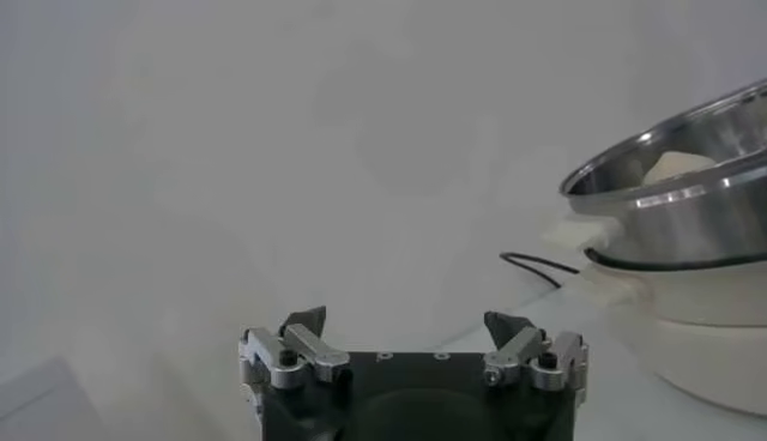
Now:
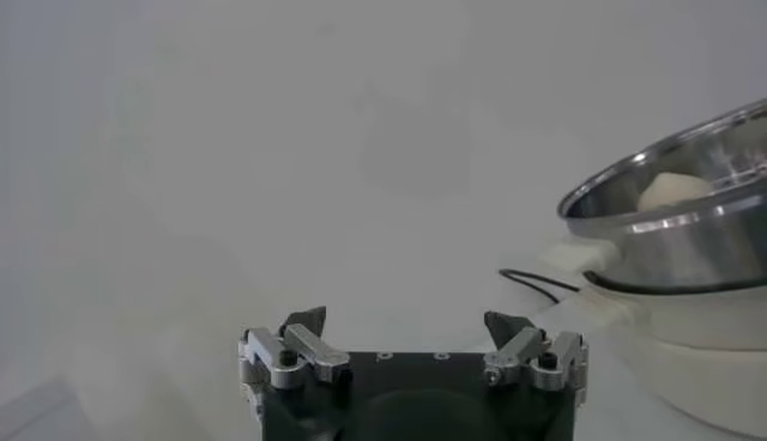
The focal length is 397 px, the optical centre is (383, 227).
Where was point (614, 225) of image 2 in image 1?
[617, 201]
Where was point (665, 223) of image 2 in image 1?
[670, 197]
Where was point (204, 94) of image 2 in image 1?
[203, 74]
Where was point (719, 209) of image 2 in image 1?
[725, 181]
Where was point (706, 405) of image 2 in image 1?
[708, 384]
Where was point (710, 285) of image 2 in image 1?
[714, 260]
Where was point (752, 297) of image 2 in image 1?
[758, 272]
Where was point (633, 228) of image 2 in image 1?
[637, 203]
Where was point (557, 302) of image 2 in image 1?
[558, 287]
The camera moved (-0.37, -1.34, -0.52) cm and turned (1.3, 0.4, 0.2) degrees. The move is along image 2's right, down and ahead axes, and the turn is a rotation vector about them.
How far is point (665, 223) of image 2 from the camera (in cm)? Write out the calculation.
In image 1: (670, 197)
Lens distortion: small
Corrected for the turn = (670, 197) rotated by (-1.3, -0.4, -0.2) degrees = (665, 205)
Shift in y = 205 − 223 = -18 px
Pixels from centre = 205 − 227 = -22 px
Depth = (focal length × move down − pixels from centre × move ahead) ÷ shift = (397 × (-1.34) − (-22) × (-0.52)) ÷ (-18) = (-531.98 − 11.44) ÷ (-18) = -543.42 ÷ (-18) = 30.2 cm
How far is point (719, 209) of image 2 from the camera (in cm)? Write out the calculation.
In image 1: (725, 181)
Lens distortion: small
Corrected for the turn = (725, 181) rotated by (-1.3, -0.4, -0.2) degrees = (719, 189)
Shift in y = 189 − 209 = -20 px
Pixels from centre = 189 − 227 = -38 px
Depth = (focal length × move down − pixels from centre × move ahead) ÷ shift = (397 × (-1.34) − (-38) × (-0.52)) ÷ (-20) = (-531.98 − 19.76) ÷ (-20) = -551.74 ÷ (-20) = 27.6 cm
